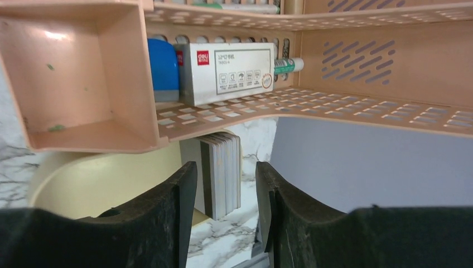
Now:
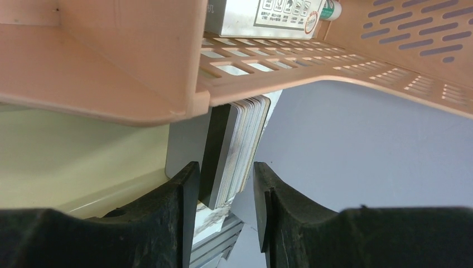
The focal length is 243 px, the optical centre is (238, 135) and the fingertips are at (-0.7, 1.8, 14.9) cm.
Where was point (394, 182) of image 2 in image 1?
[389, 189]
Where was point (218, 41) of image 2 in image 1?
[199, 108]
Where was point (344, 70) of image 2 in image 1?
[284, 109]
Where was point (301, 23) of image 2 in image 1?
[257, 83]
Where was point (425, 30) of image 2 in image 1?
[363, 65]
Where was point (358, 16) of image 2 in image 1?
[316, 64]
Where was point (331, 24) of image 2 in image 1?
[299, 73]
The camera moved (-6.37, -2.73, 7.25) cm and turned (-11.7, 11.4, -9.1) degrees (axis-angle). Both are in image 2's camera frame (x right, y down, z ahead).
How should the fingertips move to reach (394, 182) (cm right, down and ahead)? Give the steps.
Same point in image 1: (389, 189)
Lens distortion: small
With the camera's turn undone = (389, 189) rotated by (11.7, -11.4, 9.1) degrees = (320, 153)
Disparity in x = 320 − 394 = -74 px
Pixels from centre = 320 − 238 = 82 px
Depth = (focal length × move right − pixels from centre × move ahead) / disparity = (243 × (-6.37) − 82 × 7.25) / (-74) = (-1547.91 − 594.5) / (-74) = -2142.41 / (-74) = 29.0 cm
Right of the camera ≈ 19.0 cm
Down from the camera ≈ 5.6 cm
Offset = (right, down, depth) − fingertips = (19.0, 5.6, 29.0) − (-0.7, 1.8, 14.9) = (19.7, 3.8, 14.1) cm
Between the fingers? no
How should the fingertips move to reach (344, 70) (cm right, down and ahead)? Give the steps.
Same point in image 1: (284, 109)
Lens distortion: small
With the camera's turn undone = (284, 109) rotated by (11.7, -11.4, 9.1) degrees = (244, 62)
Disparity in x = 244 − 344 = -100 px
Pixels from centre = 244 − 238 = 6 px
Depth = (focal length × move right − pixels from centre × move ahead) / disparity = (243 × (-6.37) − 6 × 7.25) / (-100) = (-1547.91 − 43.5) / (-100) = -1591.41 / (-100) = 15.9 cm
Right of the camera = (x − centre x) × depth / focal length = (344 − 238) × 15.9 / 243 = 6.9 cm
Down from the camera = (y − centre y) × depth / focal length = (70 − 135) × 15.9 / 243 = -4.3 cm
Offset = (right, down, depth) − fingertips = (6.9, -4.3, 15.9) − (-0.7, 1.8, 14.9) = (7.6, -6.1, 1.0) cm
Between the fingers? no
